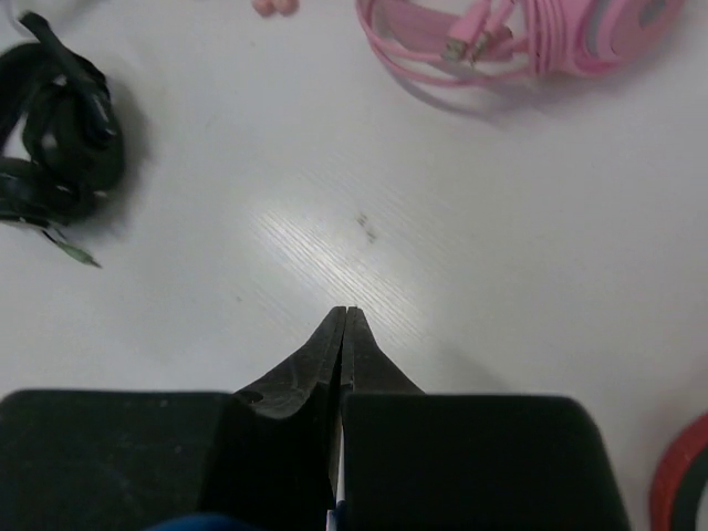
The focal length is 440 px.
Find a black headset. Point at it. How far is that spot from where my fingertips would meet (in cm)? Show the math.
Where the fingertips would meet: at (346, 318), depth ≈ 14.9 cm
Black headset: at (52, 87), depth ≈ 34.5 cm
Forward = object depth - fingertip depth = 34.5 - 14.9 = 19.6 cm
Right of the fingertips ≈ -24.4 cm
Down from the fingertips ≈ -15.9 cm
Total distance = √(forward² + right² + down²) = √(19.6² + (-24.4)² + (-15.9)²) = 35.1 cm
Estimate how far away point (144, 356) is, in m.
0.352
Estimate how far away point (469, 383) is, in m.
0.291
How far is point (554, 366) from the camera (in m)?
0.281
